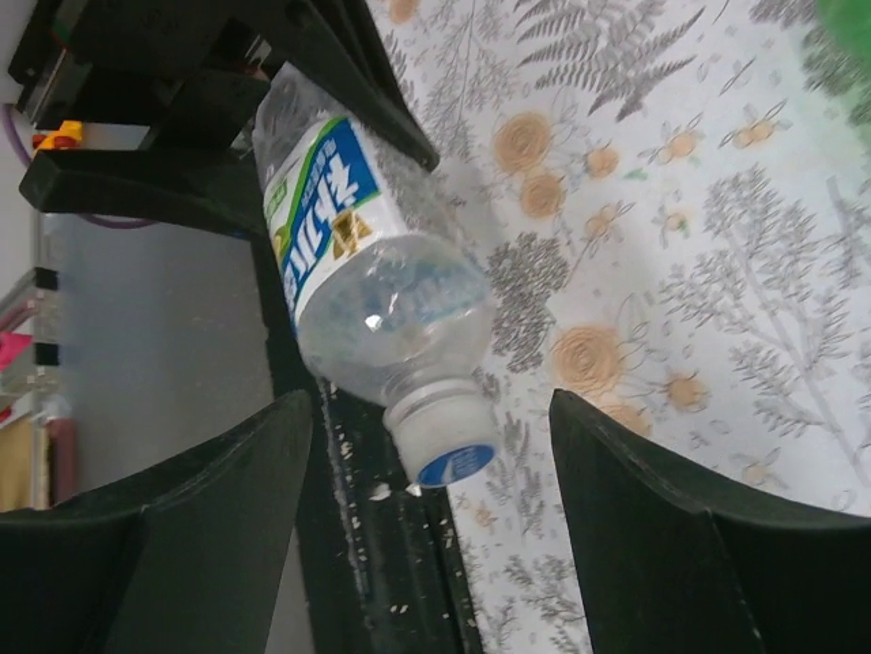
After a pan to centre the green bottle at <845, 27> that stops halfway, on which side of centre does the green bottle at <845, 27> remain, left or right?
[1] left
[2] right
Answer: 2
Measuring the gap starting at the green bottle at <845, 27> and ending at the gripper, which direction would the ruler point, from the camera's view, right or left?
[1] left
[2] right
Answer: 1
